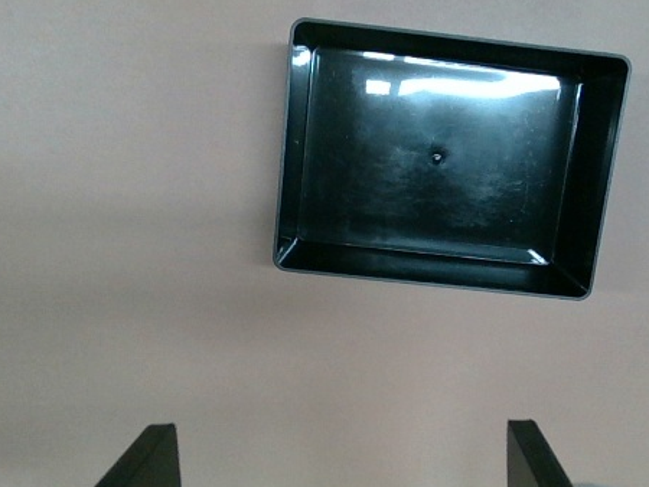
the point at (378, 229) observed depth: 65 centimetres
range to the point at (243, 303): 69 centimetres
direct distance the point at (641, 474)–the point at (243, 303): 55 centimetres
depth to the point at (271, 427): 72 centimetres
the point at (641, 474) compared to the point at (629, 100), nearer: the point at (629, 100)
